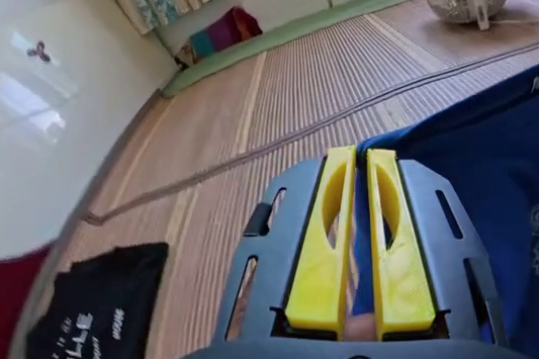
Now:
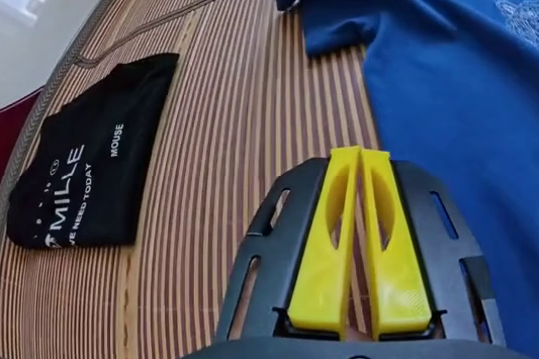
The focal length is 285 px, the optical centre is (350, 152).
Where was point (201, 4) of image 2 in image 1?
[190, 182]
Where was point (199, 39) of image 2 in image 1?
[188, 229]
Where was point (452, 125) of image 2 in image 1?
hidden
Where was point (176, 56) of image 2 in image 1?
[167, 242]
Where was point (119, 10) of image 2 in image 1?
[124, 166]
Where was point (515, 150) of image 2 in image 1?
out of view
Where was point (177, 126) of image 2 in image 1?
[169, 322]
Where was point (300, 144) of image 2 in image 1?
out of view
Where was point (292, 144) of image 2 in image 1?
out of view
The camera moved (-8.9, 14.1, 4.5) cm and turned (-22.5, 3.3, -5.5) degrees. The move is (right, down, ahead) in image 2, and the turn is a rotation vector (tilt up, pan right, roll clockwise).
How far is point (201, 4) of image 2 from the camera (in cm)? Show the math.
In image 1: (190, 182)
Lens distortion: too large to triangulate
Estimated depth ≈ 59.2 cm
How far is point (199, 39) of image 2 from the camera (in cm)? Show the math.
In image 1: (188, 229)
Lens distortion: too large to triangulate
Estimated depth ≈ 51.3 cm
